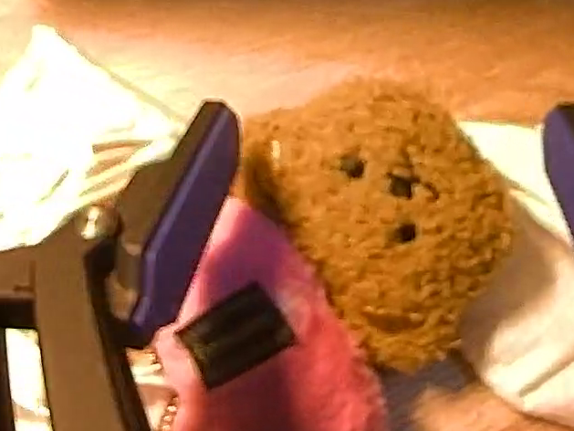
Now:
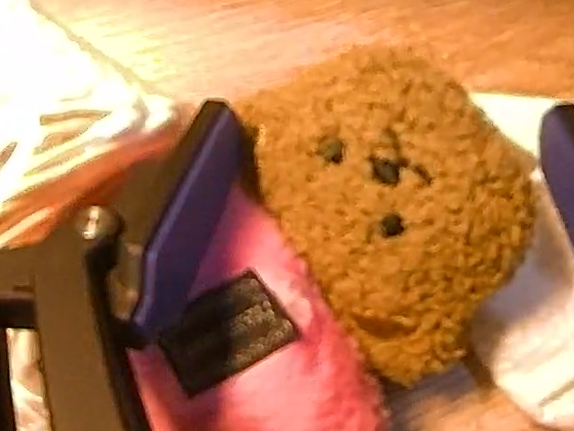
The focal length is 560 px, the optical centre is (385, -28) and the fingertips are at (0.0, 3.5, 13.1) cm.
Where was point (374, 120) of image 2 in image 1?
[391, 142]
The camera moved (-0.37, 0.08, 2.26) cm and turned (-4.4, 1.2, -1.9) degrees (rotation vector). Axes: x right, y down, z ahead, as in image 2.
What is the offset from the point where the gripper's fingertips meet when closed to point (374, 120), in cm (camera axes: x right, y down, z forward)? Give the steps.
Same point in image 1: (391, 142)
Lens distortion: too large to triangulate
Depth by eye ≈ 10.8 cm
Right of the camera = (x - centre x) * depth / focal length = (374 - 385) * 10.8 / 560 = -0.2 cm
Down from the camera = (y - centre y) * depth / focal length = (120 - (-28)) * 10.8 / 560 = 2.9 cm
Offset = (right, down, depth) - fingertips = (-0.2, 2.9, 10.8) - (0.0, 3.5, 13.1) = (-0.2, -0.6, -2.3) cm
Would the fingertips close on that exact spot? maybe
